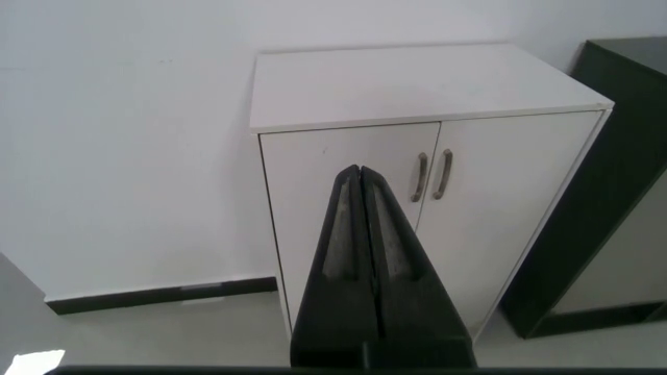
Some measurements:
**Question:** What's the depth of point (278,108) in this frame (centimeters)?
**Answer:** 49.8

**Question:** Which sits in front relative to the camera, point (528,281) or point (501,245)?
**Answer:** point (501,245)

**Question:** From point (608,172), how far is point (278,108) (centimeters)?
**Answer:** 69.7

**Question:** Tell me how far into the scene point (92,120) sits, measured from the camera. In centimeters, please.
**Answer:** 69.8

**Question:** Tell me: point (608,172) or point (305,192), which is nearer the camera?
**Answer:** point (305,192)

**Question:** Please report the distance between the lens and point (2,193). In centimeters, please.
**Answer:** 78.2

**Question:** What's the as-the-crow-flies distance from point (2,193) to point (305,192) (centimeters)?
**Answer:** 75.6

